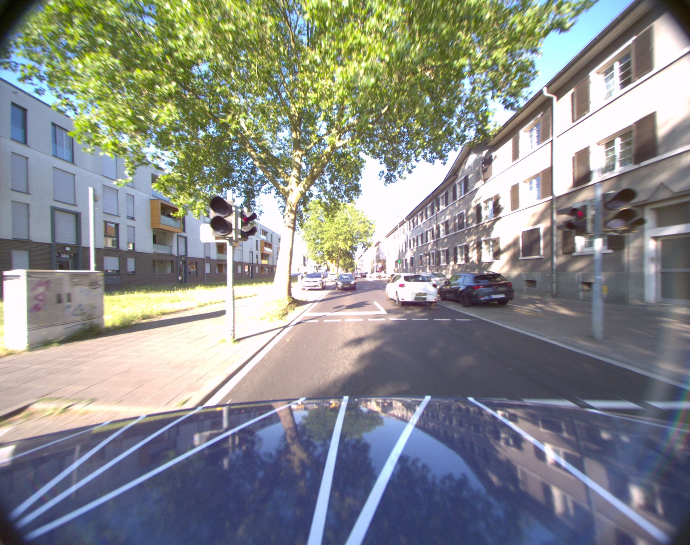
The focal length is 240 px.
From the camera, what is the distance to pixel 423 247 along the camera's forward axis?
102 ft

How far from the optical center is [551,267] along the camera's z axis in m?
11.6

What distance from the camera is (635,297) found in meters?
8.32

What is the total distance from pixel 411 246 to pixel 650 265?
1144 inches

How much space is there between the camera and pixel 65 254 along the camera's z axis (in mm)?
17096

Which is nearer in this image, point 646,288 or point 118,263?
point 646,288

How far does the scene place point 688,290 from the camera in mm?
7371

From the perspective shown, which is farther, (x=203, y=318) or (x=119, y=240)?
(x=119, y=240)

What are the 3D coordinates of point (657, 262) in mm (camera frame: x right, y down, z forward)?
(10287, -413, 8017)

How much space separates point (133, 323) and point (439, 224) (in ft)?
83.4

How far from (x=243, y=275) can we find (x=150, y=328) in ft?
137

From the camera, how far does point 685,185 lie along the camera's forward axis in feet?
23.0

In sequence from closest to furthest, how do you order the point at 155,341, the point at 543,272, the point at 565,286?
the point at 155,341 < the point at 565,286 < the point at 543,272

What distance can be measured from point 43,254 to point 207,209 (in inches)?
806

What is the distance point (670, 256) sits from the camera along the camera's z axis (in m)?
7.78

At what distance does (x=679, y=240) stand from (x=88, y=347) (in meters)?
16.0

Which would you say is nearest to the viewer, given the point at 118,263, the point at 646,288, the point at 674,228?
the point at 674,228

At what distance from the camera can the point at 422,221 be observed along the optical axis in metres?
31.0

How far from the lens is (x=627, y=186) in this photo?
27.7 feet

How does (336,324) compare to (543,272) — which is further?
(543,272)

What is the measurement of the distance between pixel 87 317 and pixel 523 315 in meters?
12.5

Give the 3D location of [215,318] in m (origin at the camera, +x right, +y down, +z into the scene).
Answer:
(-4.39, 1.46, 8.14)

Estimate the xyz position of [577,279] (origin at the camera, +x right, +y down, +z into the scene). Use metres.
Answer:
(9.77, 0.19, 10.24)
